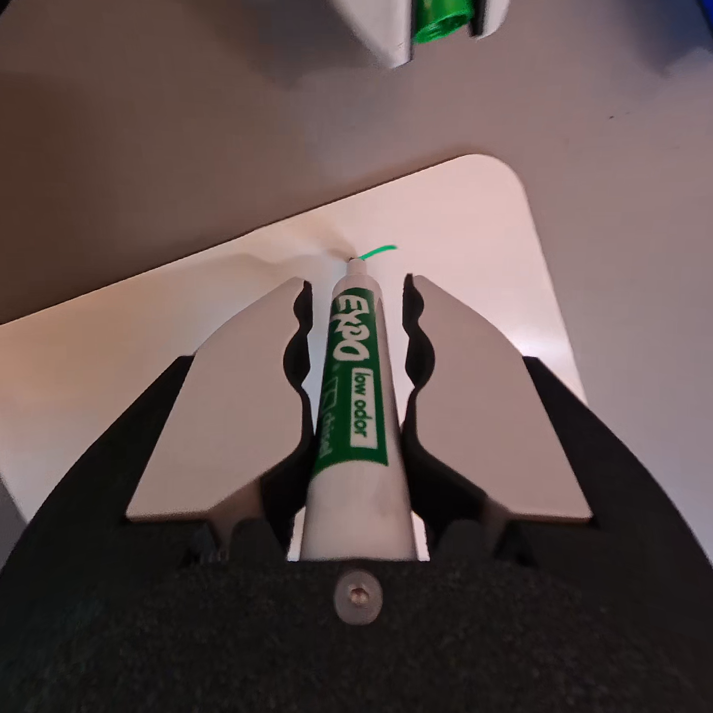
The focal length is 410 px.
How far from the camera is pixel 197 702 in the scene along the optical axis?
4.6cm

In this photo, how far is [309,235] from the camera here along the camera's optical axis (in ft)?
0.52

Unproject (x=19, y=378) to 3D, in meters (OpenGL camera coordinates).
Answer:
(-0.127, -0.007, -0.157)

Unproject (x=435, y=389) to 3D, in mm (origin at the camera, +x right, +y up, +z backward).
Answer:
(16, -6, -86)

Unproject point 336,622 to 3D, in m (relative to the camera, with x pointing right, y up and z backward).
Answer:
(-0.002, -0.030, -0.052)

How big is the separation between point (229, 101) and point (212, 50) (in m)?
0.02

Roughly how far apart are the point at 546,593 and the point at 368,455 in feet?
0.10

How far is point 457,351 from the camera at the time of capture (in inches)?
3.75

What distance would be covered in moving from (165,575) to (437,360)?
2.46 inches

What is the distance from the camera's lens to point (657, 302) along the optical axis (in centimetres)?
18.1

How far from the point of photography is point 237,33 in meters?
0.14

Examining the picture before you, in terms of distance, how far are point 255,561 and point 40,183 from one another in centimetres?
16.0

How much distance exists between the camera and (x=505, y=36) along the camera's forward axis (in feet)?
0.49

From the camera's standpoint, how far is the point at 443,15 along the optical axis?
8.8 centimetres

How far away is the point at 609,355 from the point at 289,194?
15.5cm

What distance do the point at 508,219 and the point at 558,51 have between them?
70 mm

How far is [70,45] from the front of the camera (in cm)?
13.4

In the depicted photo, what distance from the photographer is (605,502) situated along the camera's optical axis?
67 mm
